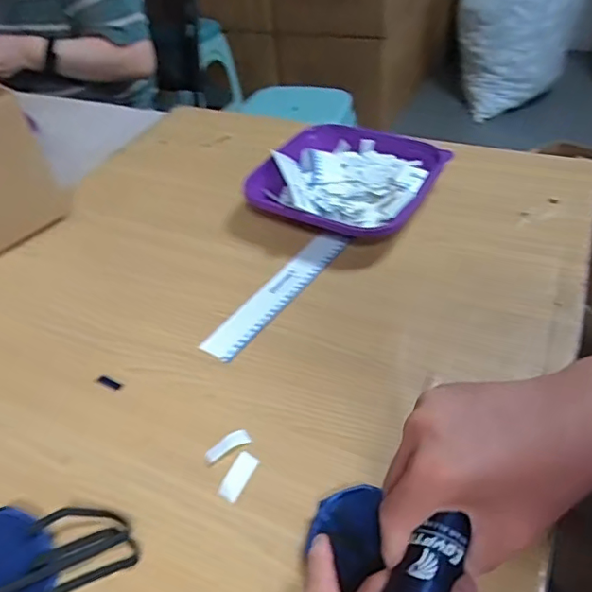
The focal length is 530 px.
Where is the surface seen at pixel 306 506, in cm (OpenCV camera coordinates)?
(0.7, 14.0, 35.5)

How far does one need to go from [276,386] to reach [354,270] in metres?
0.152

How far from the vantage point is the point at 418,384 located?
42.0cm

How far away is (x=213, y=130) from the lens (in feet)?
2.506

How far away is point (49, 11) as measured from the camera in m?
1.097

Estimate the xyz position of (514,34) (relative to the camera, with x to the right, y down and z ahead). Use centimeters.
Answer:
(84.7, -101.3, 208.3)

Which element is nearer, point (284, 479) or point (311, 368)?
point (284, 479)

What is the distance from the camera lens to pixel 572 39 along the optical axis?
2.200 meters

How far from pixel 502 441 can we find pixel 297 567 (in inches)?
6.18

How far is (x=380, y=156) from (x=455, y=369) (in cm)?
29.5

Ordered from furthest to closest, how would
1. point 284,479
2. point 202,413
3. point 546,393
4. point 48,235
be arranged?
point 48,235 → point 202,413 → point 284,479 → point 546,393

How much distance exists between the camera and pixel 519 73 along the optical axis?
217.3 cm

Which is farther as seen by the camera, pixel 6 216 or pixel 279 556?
pixel 6 216

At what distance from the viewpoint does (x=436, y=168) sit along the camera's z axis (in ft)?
1.924

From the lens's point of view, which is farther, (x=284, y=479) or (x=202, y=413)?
(x=202, y=413)

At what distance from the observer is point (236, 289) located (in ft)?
1.705

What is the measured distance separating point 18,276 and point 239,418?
30.6cm

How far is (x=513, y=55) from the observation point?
2122 millimetres

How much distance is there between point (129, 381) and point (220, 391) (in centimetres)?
8.0

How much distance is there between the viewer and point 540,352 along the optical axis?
43.4 centimetres

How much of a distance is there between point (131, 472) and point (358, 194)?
34.9 centimetres

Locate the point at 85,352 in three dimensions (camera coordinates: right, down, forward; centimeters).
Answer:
(-18.8, 5.0, 47.0)

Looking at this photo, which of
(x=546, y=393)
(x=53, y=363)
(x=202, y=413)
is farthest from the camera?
(x=53, y=363)
